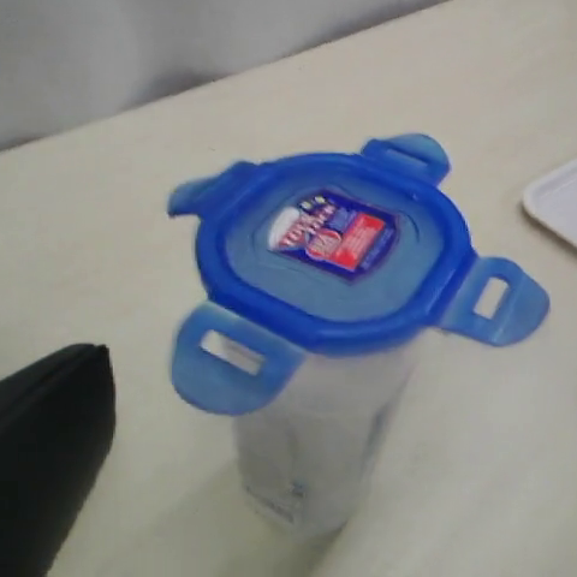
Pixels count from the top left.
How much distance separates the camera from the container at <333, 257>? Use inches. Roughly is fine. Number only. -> 7
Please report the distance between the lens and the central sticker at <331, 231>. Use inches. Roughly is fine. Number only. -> 7
